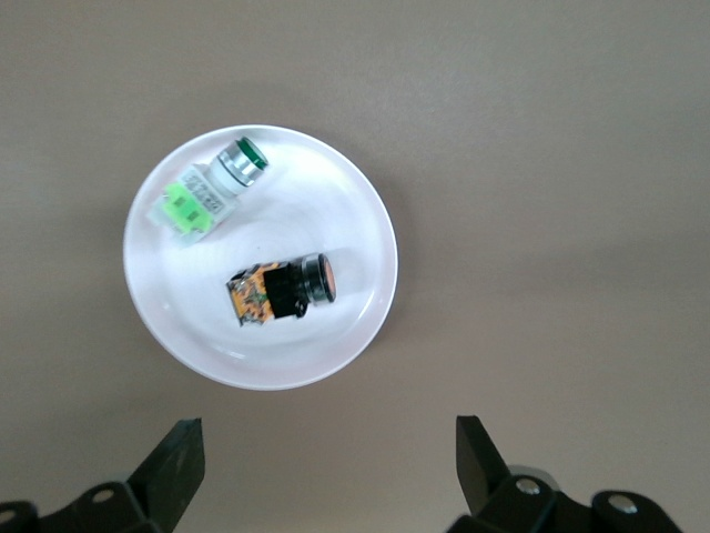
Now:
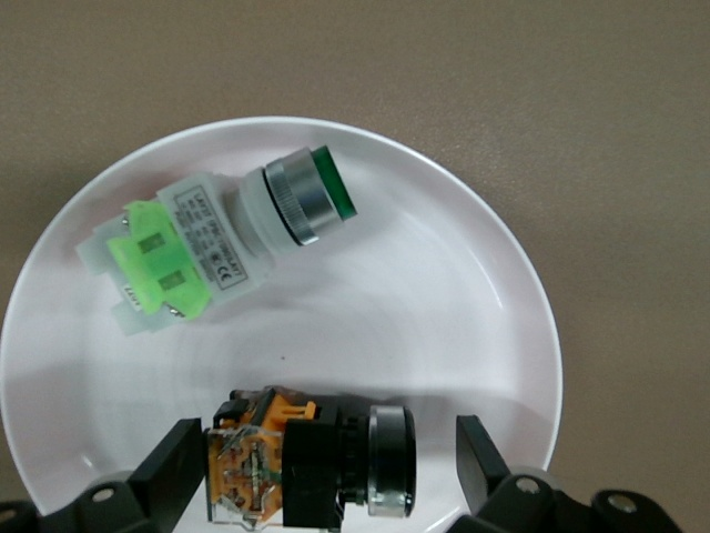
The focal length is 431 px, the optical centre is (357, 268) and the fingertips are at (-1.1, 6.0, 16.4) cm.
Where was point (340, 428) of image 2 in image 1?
[290, 269]
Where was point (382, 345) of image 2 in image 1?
[305, 229]
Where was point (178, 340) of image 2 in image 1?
[205, 250]
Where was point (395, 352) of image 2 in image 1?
[313, 231]
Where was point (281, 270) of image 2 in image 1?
[243, 202]
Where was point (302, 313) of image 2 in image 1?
[261, 222]
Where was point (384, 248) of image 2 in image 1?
[292, 179]
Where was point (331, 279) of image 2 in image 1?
[270, 201]
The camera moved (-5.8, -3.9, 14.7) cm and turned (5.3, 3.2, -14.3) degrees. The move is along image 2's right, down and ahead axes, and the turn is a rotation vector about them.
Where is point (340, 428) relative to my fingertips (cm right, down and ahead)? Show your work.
Match in image 1: (290, 269)
Lens distortion: small
With the camera's turn undone = (290, 269) rotated by (-5.3, -3.2, 14.3) degrees = (262, 289)
Shift in y = 289 - 428 = -139 px
Pixels from centre = 289 - 268 = 21 px
Depth = (focal length * move down - pixels from centre * move ahead) / shift = (431 * (-3.9) - 21 * 14.7) / (-139) = (-1680.9 - 308.7) / (-139) = -1989.6 / (-139) = 14.3 cm
Right of the camera = (x - centre x) * depth / focal length = (340 - 357) * 14.3 / 431 = -0.6 cm
Down from the camera = (y - centre y) * depth / focal length = (428 - 268) * 14.3 / 431 = 5.3 cm
From the fingertips = (right, down, depth) - fingertips = (-0.6, 5.3, 14.3) - (-1.1, 6.0, 16.4) = (0.5, -0.7, -2.1) cm
Is that point where the fingertips would close? yes
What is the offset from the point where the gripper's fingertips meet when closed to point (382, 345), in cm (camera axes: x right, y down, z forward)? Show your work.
Match in image 1: (305, 229)
Lens distortion: small
With the camera's turn undone = (305, 229) rotated by (-5.3, -3.2, 14.3) degrees = (287, 254)
Shift in x = 287 - 382 = -95 px
Pixels from centre = 287 - 357 = -70 px
Depth = (focal length * move right - pixels from centre * move ahead) / shift = (431 * (-5.8) - (-70) * 14.7) / (-95) = (-2499.8 - (-1029)) / (-95) = -1470.8 / (-95) = 15.5 cm
Right of the camera = (x - centre x) * depth / focal length = (382 - 357) * 15.5 / 431 = 0.9 cm
Down from the camera = (y - centre y) * depth / focal length = (345 - 268) * 15.5 / 431 = 2.8 cm
From the fingertips = (right, down, depth) - fingertips = (0.9, 2.8, 15.5) - (-1.1, 6.0, 16.4) = (2.0, -3.2, -0.9) cm
Is that point where the fingertips would close? no
